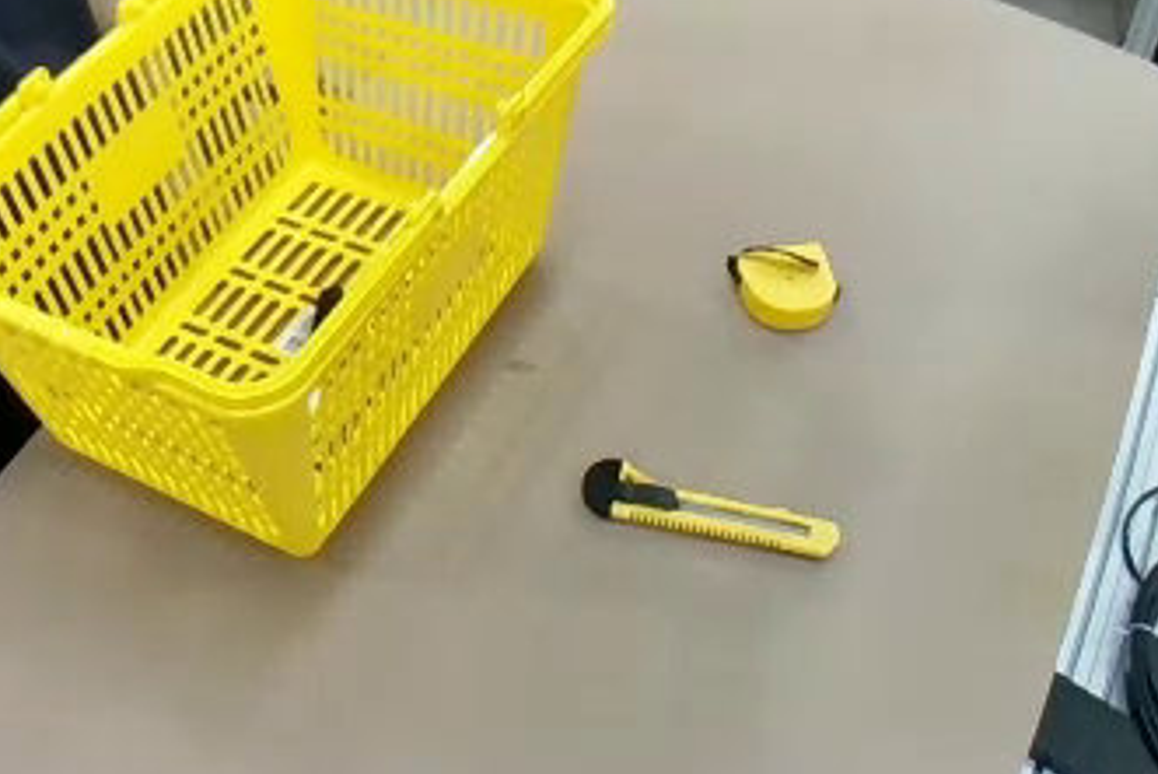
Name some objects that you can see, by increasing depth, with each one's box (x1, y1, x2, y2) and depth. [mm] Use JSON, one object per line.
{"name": "yellow utility knife", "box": [584, 459, 843, 560], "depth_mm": 699}
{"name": "yellow tape measure", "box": [728, 242, 840, 333], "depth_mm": 771}

